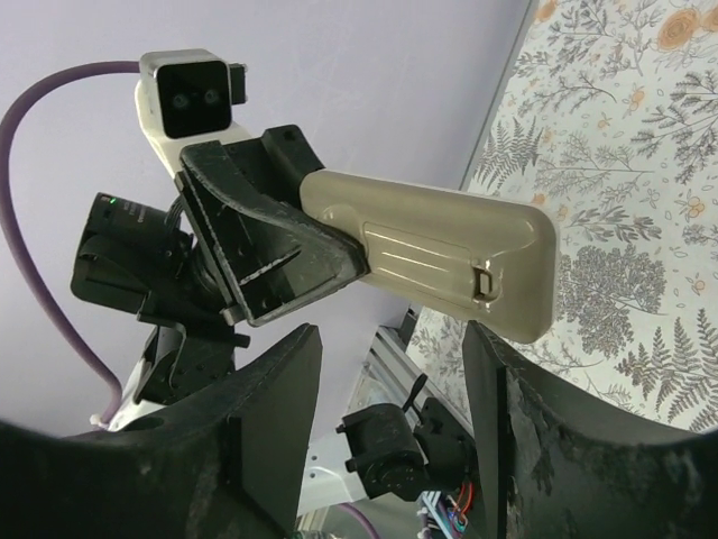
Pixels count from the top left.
- the depth at the surface at <63, 193>? I need it in inches.
- 24.9 inches
- Compare the depth of the surface at <707, 282> and the surface at <350, 58>; which is closer to the camera?
- The surface at <707, 282>
- Is the gap between the camera and the surface at <217, 103> smaller than 21 inches?
- Yes
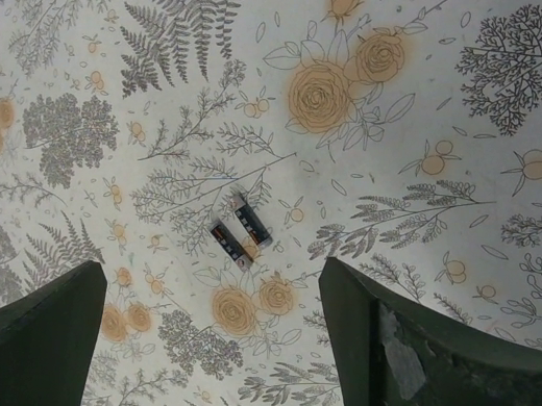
- the depth at the surface at <379, 280>? I need it in inches.
- 11.4 inches
- Compare the depth of the surface at <59, 338> and the surface at <290, 47>; which is closer to the camera?
- The surface at <59, 338>
- Is the gap between the camera and the surface at <115, 387> smaller than 40 inches?
- Yes
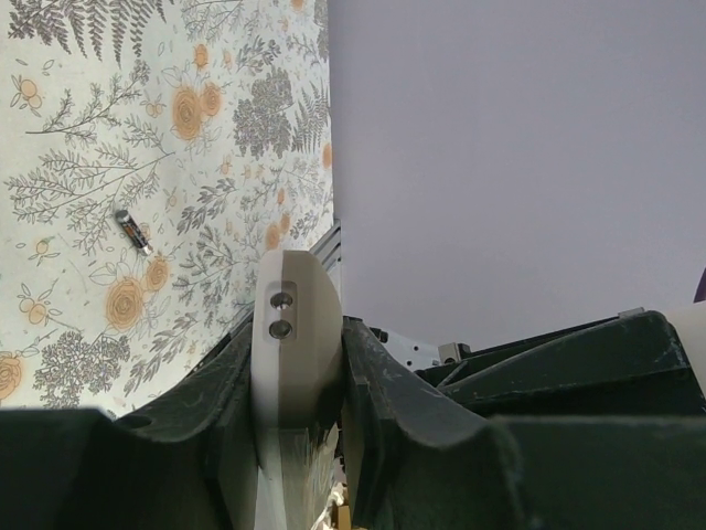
- the depth at the surface at <488, 133>? I need it in inches.
- 28.2 inches
- Compare the depth of the surface at <503, 119> and the surface at <128, 36>; which is closer to the camera?
- The surface at <128, 36>
- Is the gap between the camera and the surface at <383, 220> smaller than 45 inches?
- Yes
